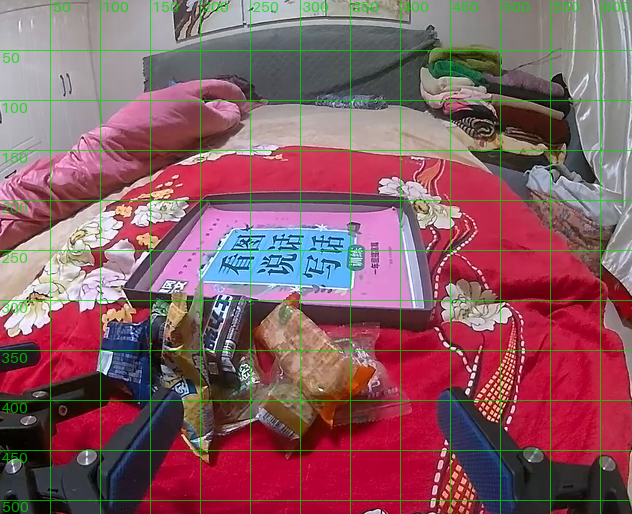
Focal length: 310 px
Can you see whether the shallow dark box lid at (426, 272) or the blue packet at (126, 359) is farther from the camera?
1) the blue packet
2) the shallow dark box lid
2)
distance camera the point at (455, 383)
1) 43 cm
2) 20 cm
2)
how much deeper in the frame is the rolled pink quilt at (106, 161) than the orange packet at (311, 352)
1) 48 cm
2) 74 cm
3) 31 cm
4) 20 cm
1)
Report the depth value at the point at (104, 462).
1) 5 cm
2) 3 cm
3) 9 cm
1)
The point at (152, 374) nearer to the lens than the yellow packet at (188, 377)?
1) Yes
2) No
2)
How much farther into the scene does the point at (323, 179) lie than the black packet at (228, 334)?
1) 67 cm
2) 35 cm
2)
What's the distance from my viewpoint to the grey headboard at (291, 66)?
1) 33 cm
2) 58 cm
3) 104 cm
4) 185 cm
4)
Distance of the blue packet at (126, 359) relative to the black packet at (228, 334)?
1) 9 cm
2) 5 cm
1)
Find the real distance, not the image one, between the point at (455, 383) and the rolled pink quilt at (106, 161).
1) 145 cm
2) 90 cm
2)
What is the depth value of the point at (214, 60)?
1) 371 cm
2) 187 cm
2)
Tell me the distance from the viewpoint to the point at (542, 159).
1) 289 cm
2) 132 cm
2)
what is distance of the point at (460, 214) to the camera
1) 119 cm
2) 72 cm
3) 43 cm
3)
